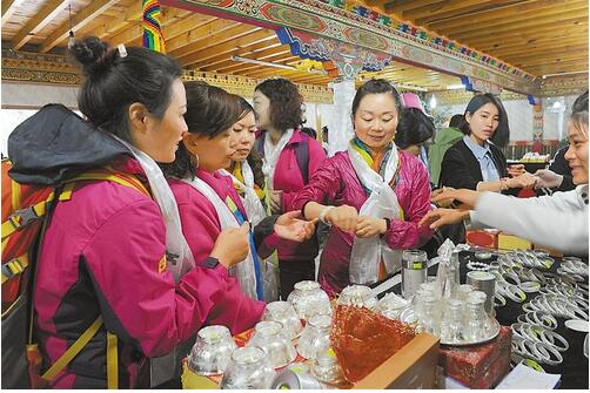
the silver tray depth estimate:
1.4 meters
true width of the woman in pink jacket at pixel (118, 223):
0.5 meters
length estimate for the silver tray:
0.2 meters
